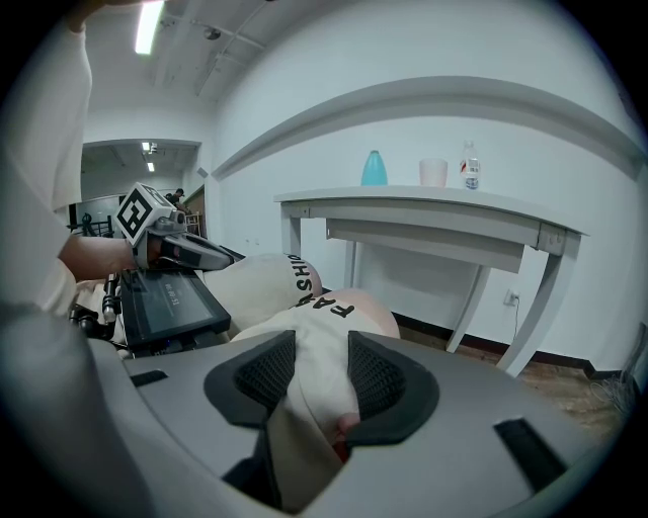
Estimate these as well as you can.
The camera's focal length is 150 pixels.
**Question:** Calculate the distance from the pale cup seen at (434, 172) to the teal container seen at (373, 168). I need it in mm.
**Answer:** About 168 mm apart.

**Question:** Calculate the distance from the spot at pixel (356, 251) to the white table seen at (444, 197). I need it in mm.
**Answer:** About 835 mm apart.

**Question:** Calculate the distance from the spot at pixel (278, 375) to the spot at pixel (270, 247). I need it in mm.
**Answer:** About 1733 mm apart.

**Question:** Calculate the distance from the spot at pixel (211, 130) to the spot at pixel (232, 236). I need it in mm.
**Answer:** About 2310 mm apart.

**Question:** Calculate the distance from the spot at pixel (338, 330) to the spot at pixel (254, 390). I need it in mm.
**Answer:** About 75 mm apart.

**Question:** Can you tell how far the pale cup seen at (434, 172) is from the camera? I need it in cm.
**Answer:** The pale cup seen at (434, 172) sits about 30.9 cm away.

